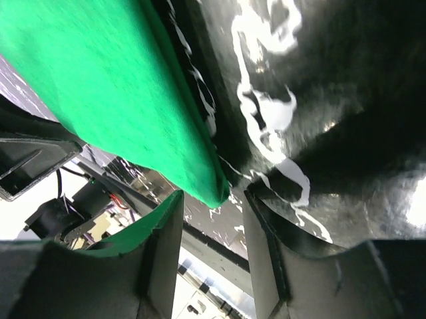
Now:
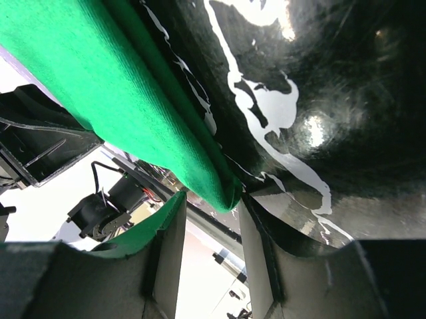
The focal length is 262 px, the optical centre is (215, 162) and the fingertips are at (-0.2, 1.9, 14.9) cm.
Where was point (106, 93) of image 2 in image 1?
[115, 93]
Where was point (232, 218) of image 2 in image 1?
[208, 221]
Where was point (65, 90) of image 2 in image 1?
[55, 88]
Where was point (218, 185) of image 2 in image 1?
[214, 180]
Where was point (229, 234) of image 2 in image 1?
[200, 239]
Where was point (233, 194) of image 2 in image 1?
[222, 191]
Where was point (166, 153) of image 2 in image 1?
[160, 153]
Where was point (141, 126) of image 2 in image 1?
[145, 125]
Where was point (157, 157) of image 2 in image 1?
[146, 157]
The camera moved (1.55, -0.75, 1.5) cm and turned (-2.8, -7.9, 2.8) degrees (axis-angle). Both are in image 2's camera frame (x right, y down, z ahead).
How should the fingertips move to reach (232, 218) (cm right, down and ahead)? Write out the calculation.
Same point in image 1: (208, 221)
Lens distortion: small
Corrected for the turn = (208, 221) rotated by (2.8, 7.9, -2.8) degrees = (247, 207)
Shift in x = 247 - 232 = 15 px
Pixels from centre = 247 - 215 = 32 px
Depth = (focal length · move right - pixels from centre · move ahead) / shift = (262 · 1.55 - 32 · 1.5) / 15 = (406.1 - 48) / 15 = 358.1 / 15 = 23.9 cm
Right of the camera = (x - centre x) · depth / focal length = (232 - 215) · 23.9 / 262 = 1.6 cm
Down from the camera = (y - centre y) · depth / focal length = (218 - 162) · 23.9 / 262 = 5.1 cm
From the fingertips = (right, down, depth) - fingertips = (1.6, 5.1, 23.9) - (-0.2, 1.9, 14.9) = (1.8, 3.2, 9.0) cm
Between the fingers? no
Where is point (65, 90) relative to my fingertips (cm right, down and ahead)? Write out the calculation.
Same point in image 1: (55, 88)
Lens distortion: small
Corrected for the turn = (55, 88) rotated by (2.8, 7.9, -2.8) degrees = (96, 86)
Shift in x = 96 - 65 = 31 px
Pixels from centre = 96 - 215 = -119 px
Depth = (focal length · move right - pixels from centre · move ahead) / shift = (262 · 1.55 - (-119) · 1.5) / 31 = (406.1 - (-178.5)) / 31 = 584.6 / 31 = 18.9 cm
Right of the camera = (x - centre x) · depth / focal length = (65 - 215) · 18.9 / 262 = -10.8 cm
Down from the camera = (y - centre y) · depth / focal length = (90 - 162) · 18.9 / 262 = -5.2 cm
From the fingertips = (right, down, depth) - fingertips = (-10.8, -5.2, 18.9) - (-0.2, 1.9, 14.9) = (-10.6, -7.1, 4.0) cm
Between the fingers? no
